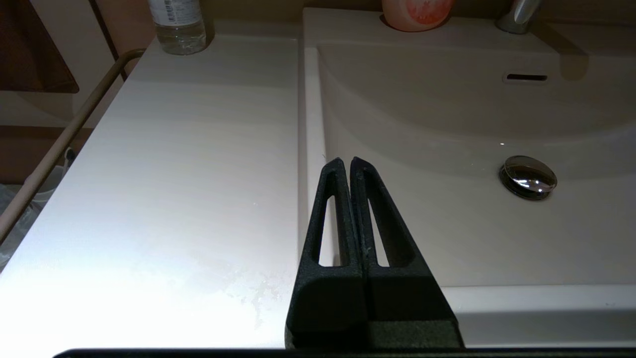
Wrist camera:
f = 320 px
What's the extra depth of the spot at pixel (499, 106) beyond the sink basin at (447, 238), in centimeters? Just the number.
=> 10.0
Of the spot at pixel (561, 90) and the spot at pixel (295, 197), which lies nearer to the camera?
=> spot at pixel (295, 197)
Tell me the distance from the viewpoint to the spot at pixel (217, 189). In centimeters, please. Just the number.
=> 30.6
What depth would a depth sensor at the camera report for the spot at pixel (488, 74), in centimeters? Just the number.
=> 43.9
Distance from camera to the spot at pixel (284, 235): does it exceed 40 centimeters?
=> no
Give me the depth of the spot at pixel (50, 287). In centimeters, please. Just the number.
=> 23.2
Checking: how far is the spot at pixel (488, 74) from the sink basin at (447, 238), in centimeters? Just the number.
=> 24.2
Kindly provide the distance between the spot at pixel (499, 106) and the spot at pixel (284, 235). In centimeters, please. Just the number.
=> 37.7
